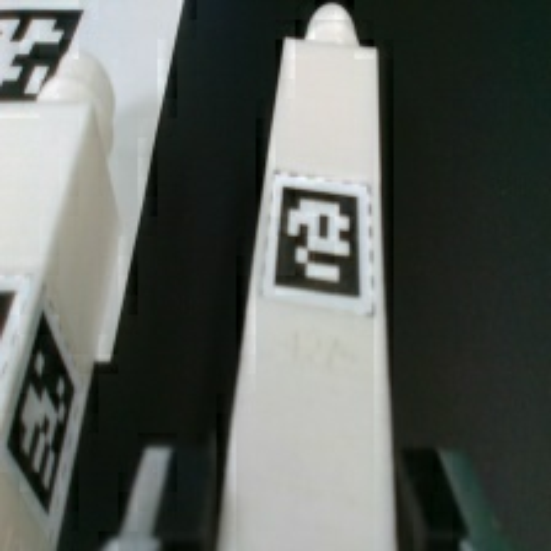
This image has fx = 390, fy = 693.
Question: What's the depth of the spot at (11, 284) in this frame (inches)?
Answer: Depth: 3.5 inches.

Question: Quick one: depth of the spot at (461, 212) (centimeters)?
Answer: Depth: 14.2 centimeters.

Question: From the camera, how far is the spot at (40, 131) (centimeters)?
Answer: It's about 11.2 centimeters away.

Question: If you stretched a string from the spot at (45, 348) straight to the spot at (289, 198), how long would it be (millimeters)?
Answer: Best guess: 60 millimeters.

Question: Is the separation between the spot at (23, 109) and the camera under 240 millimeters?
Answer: yes

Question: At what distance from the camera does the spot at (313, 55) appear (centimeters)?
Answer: About 12.7 centimeters from the camera.

